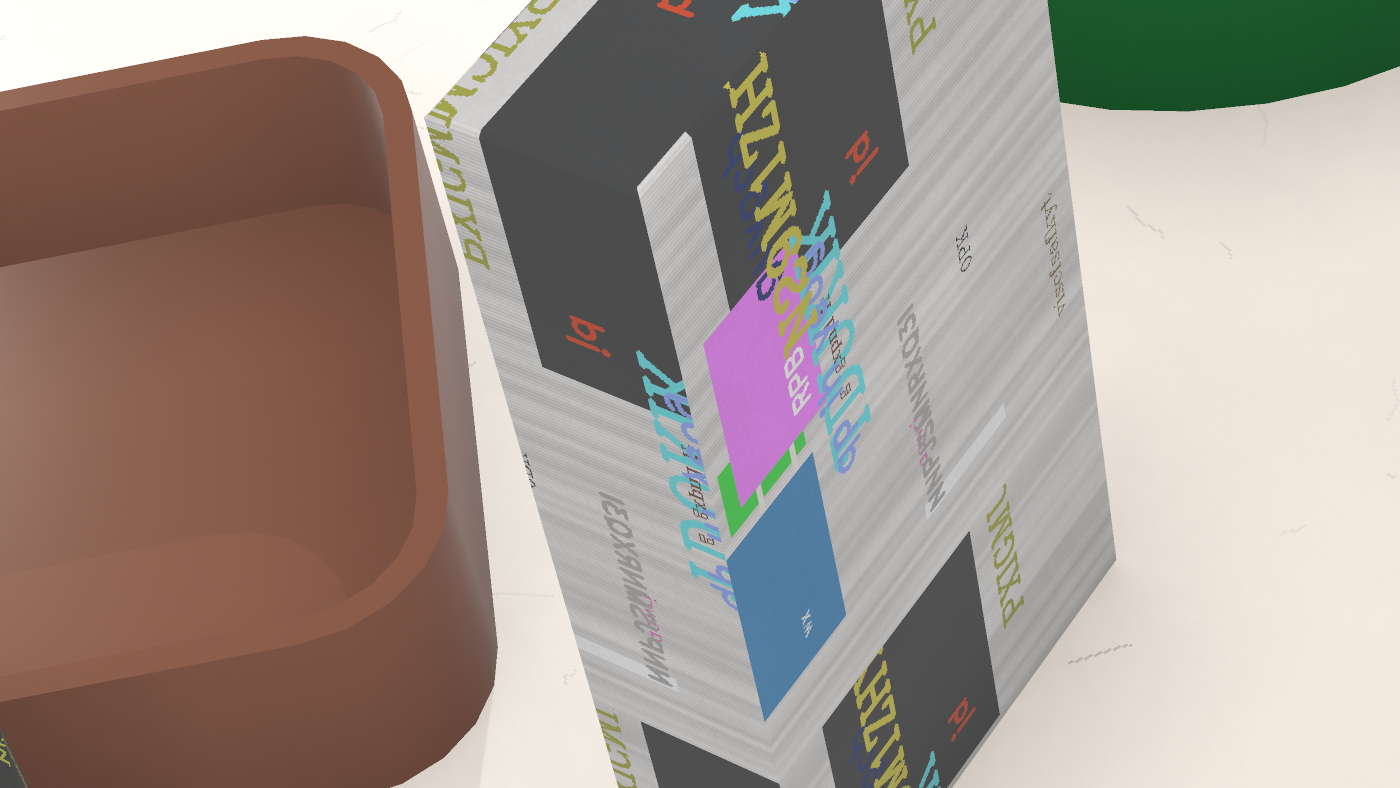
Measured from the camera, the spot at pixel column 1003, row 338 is 23 in away.
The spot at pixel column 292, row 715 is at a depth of 24 in.
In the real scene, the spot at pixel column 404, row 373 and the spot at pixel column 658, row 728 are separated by 5 in, point to point.
